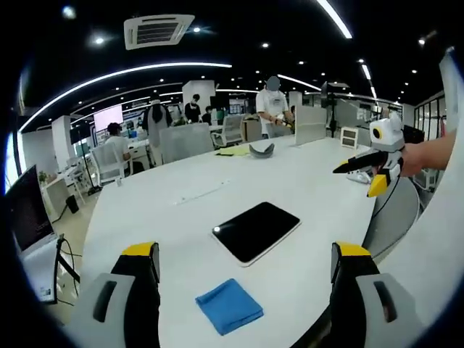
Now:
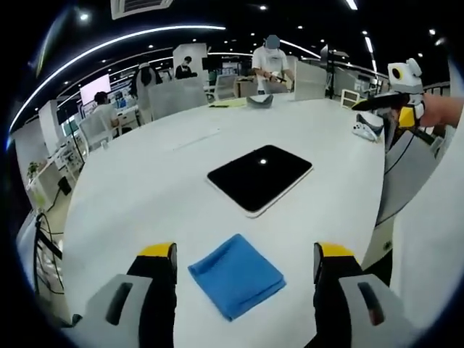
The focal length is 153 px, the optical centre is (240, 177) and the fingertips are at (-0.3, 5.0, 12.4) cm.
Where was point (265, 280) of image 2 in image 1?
[249, 310]
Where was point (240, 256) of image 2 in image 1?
[232, 293]
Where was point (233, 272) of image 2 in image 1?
[226, 303]
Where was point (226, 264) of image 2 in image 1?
[222, 298]
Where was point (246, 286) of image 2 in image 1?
[234, 313]
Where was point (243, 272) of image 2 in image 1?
[233, 304]
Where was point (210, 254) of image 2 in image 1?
[211, 290]
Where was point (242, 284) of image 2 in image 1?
[232, 312]
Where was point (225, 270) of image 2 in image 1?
[221, 302]
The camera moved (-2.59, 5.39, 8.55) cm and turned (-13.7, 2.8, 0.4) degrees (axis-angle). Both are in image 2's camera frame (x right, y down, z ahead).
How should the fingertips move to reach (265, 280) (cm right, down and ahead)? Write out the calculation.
Same point in image 1: (249, 310)
Lens distortion: large, but it has little effect on this depth
With the camera's turn undone = (249, 310) rotated by (13.7, -2.8, -0.4) degrees = (241, 256)
Shift in x = 241 − 265 = -24 px
Pixels from centre = 241 − 240 = 1 px
Depth = (focal length × move right − pixels from centre × move ahead) ÷ shift = (153 × (-2.59) − 1 × 8.55) ÷ (-24) = (-396.27 − 8.55) ÷ (-24) = -404.82 ÷ (-24) = 16.9 cm
Right of the camera ≈ 3.3 cm
Down from the camera ≈ 13.7 cm
From the fingertips = (right, down, depth) − fingertips = (3.3, 13.7, 16.9) − (-0.3, 5.0, 12.4) = (3.6, 8.7, 4.5) cm
If I closed now, would that point be between the fingertips? no
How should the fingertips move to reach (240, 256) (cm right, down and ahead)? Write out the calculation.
Same point in image 1: (232, 293)
Lens distortion: too large to triangulate
Depth by eye ≈ 19.3 cm
Right of the camera ≈ -0.1 cm
Down from the camera ≈ 11.0 cm
From the fingertips = (right, down, depth) − fingertips = (-0.1, 11.0, 19.3) − (-0.3, 5.0, 12.4) = (0.2, 6.0, 6.9) cm
If I closed now, would that point be between the fingertips? no
